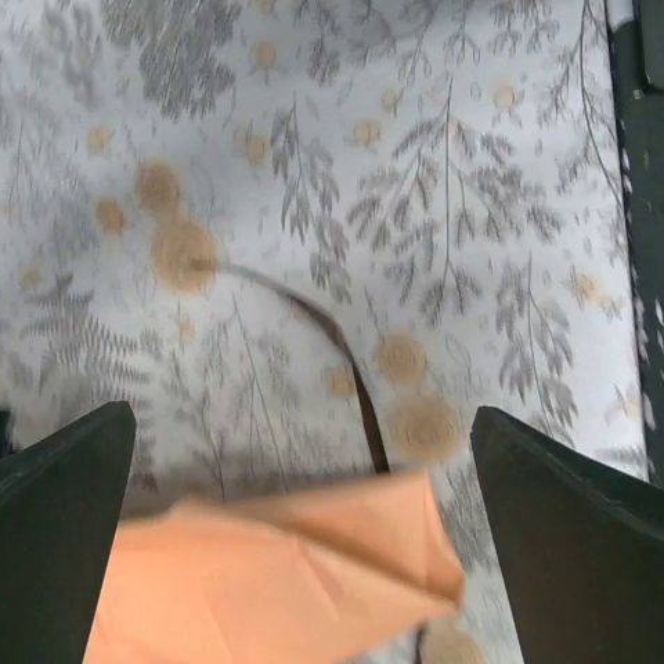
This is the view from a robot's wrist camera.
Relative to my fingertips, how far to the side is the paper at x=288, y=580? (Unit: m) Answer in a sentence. The lateral offset of the paper at x=288, y=580 from the gripper fingertips is 0.013 m to the left.
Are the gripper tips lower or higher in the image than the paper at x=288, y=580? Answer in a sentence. In the image, the gripper tips appear higher than the paper at x=288, y=580.
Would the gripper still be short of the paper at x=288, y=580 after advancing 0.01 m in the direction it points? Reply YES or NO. YES
